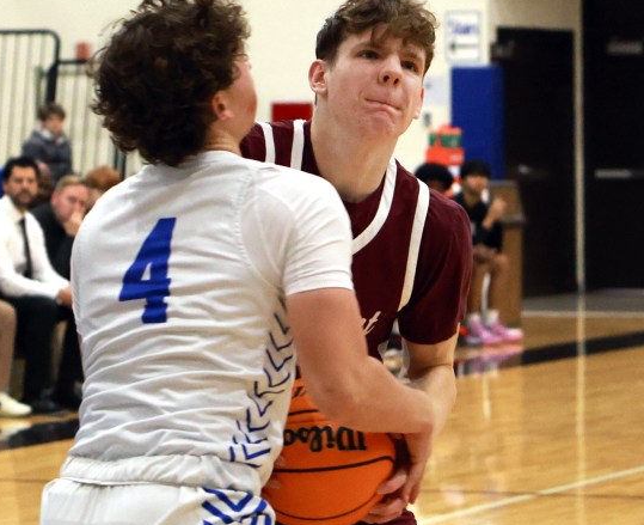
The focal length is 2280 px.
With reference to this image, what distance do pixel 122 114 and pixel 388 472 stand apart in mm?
874

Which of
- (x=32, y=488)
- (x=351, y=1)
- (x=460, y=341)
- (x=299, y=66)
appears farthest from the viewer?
(x=299, y=66)

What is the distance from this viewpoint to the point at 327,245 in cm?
295

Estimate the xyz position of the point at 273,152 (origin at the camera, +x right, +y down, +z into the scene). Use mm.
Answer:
(-93, -208, 4309)

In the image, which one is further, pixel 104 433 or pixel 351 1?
pixel 351 1

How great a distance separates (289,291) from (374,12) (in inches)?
49.3

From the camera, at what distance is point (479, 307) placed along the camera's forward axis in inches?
675

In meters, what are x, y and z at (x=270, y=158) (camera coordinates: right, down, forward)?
(-0.10, -0.20, 4.31)

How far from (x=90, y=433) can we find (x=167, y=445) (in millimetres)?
173

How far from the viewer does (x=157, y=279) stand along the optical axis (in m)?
3.04

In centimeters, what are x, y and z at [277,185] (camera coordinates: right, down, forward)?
(-6, -10, 301)

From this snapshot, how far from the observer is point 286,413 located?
3.15 metres

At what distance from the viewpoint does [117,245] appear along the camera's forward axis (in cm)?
313

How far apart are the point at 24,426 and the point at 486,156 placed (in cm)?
879

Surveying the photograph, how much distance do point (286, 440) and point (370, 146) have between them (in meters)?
0.66

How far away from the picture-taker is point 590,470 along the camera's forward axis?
31.3 feet

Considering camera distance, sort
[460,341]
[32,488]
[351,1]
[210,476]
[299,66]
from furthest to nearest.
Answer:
[299,66] > [460,341] > [32,488] > [351,1] > [210,476]

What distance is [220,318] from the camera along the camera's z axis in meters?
2.99

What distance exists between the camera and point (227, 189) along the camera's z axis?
120 inches

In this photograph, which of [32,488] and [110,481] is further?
[32,488]

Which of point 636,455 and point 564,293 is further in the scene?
point 564,293

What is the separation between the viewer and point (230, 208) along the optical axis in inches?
119

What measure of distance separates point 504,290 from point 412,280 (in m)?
13.8
